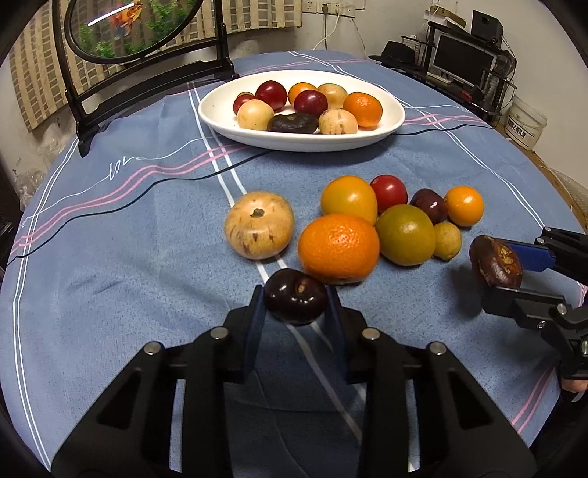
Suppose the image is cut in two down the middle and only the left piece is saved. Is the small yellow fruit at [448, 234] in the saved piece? No
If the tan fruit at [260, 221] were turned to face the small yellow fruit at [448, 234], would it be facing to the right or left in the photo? Right
